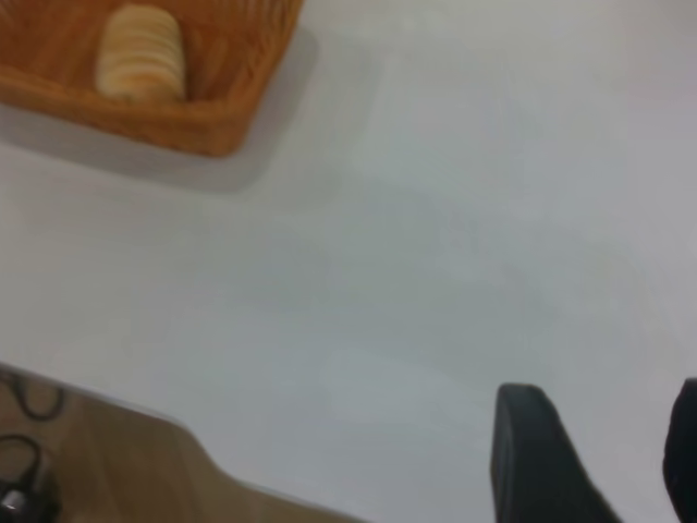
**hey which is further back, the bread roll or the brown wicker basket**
The brown wicker basket.

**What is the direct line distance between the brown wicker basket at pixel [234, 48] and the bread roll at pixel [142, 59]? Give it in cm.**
12.7 cm.

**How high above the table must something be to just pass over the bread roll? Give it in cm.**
8.2 cm.

